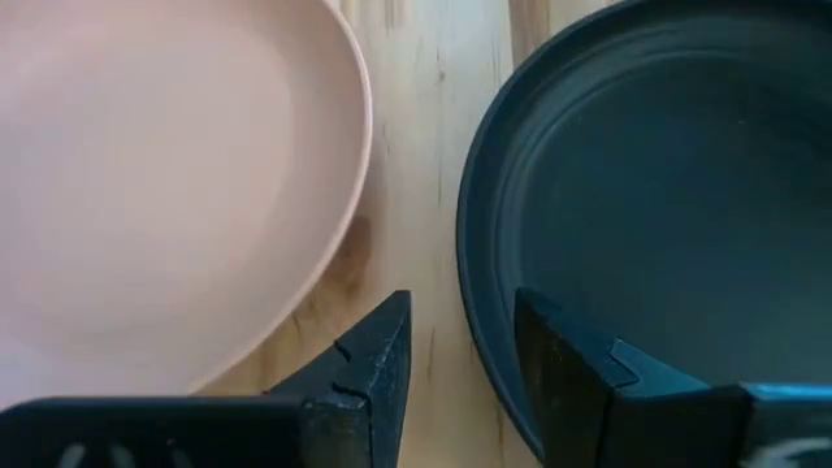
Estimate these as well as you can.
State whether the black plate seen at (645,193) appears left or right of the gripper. I'm going with right.
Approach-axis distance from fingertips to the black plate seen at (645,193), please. Approx. 0.057 metres.
